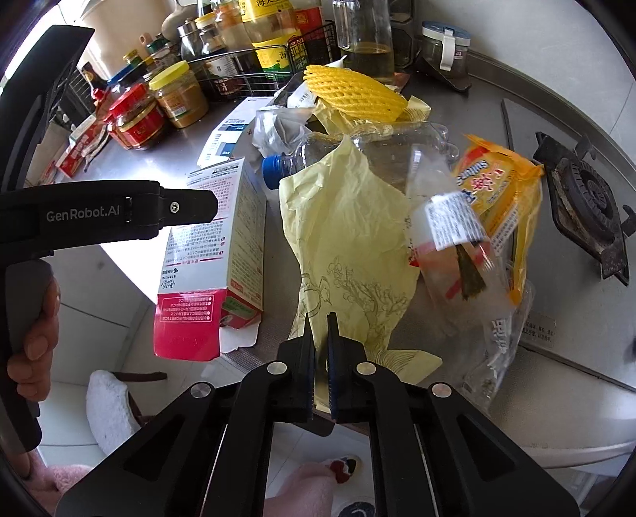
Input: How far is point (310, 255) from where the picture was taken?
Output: It's about 10.8cm away.
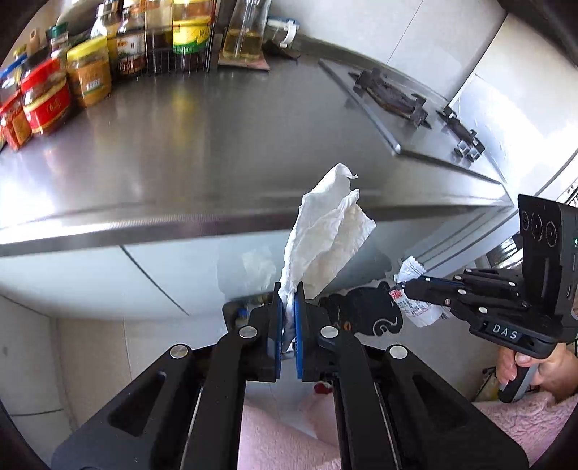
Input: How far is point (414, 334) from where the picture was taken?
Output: It's about 104.9cm away.
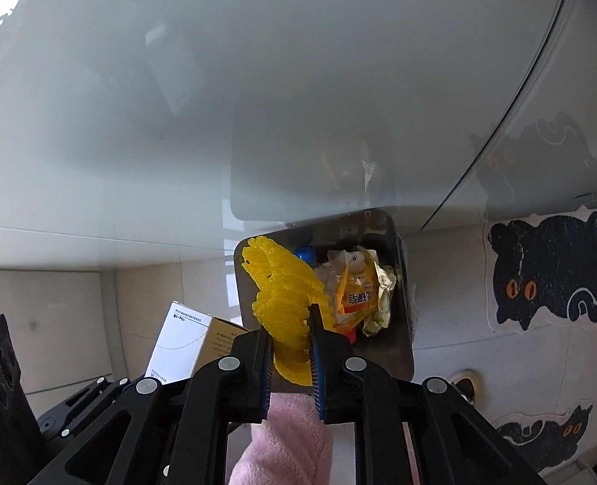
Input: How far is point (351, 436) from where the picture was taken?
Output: It's about 59.6cm away.
